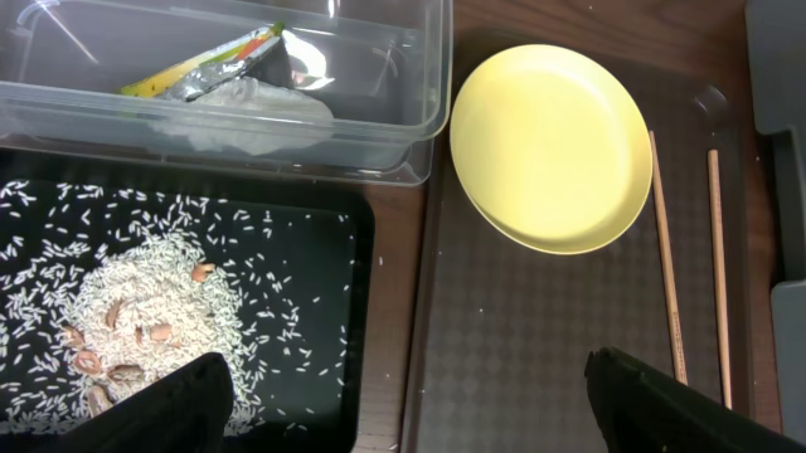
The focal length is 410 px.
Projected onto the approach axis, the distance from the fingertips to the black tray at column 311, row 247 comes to 20.3 cm.
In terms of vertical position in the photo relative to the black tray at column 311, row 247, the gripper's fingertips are further down.
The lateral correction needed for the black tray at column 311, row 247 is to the left.
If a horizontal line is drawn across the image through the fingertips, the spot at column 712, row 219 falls above it.
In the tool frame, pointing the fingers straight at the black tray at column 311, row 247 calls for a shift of 7.2 cm to the left and 7.9 cm down.
